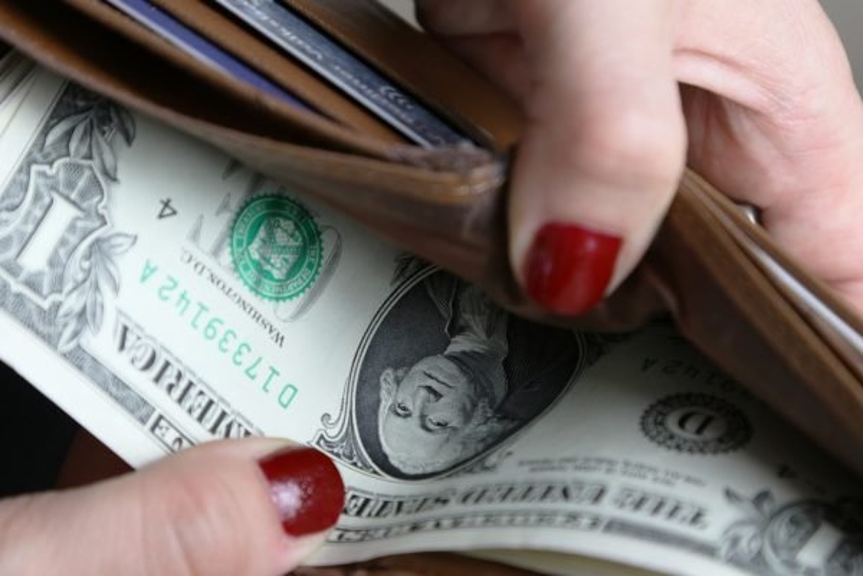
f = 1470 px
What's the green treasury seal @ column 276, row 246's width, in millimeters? Approx. 16 millimeters
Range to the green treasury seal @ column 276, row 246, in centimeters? Approx. 22.5 centimeters
